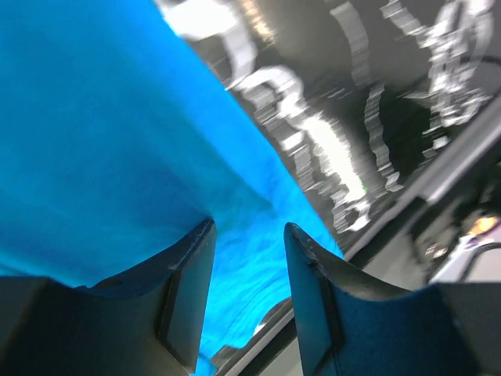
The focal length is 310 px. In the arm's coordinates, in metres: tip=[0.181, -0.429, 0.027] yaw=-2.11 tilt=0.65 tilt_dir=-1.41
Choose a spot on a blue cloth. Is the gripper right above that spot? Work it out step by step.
Blue cloth: at (127, 146)
Spot straight below the gripper: (237, 220)
Gap right in the image ≈ -0.046 m
Gap up in the image ≈ 0.046 m
Image right, in the arm's axes = (cos(yaw), sin(yaw)) = (cos(-2.11), sin(-2.11)) = (-0.513, -0.858)
Image up, in the arm's axes = (-sin(yaw), cos(yaw)) = (0.858, -0.513)
Move = gap right * image right + gap up * image up = -0.046 * (-0.513, -0.858) + 0.046 * (0.858, -0.513) = (0.063, 0.016) m
Target = tip + move = (0.181, -0.429) + (0.063, 0.016) = (0.244, -0.413) m
Length of the move = sqrt(0.063^2 + 0.016^2) = 0.065 m
Lined up (within 0.02 m)? 0.065 >= 0.02, so no
